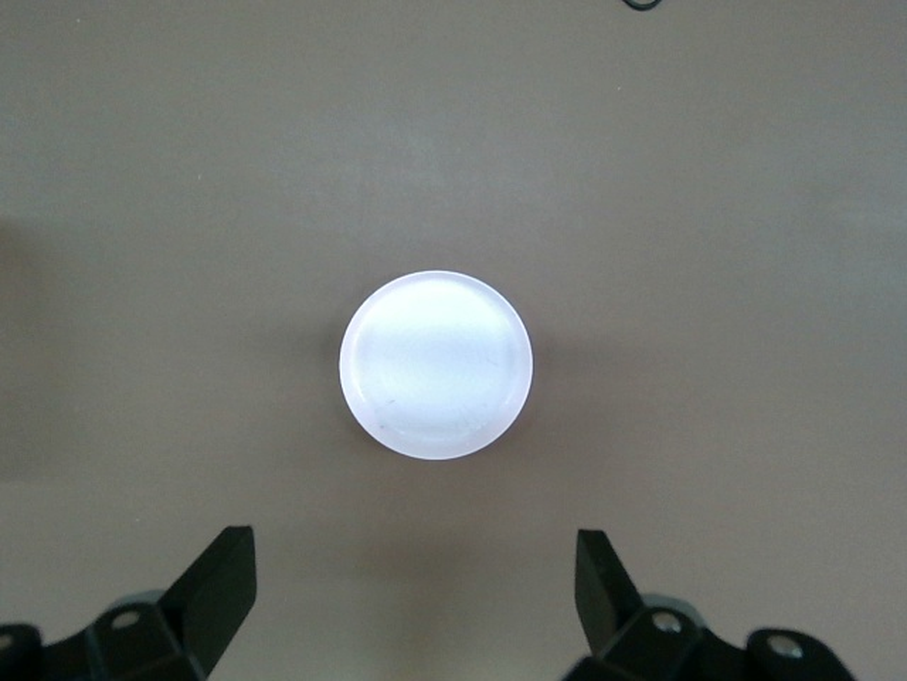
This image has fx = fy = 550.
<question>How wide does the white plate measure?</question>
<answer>18.4 cm</answer>
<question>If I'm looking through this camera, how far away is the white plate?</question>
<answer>54.0 cm</answer>
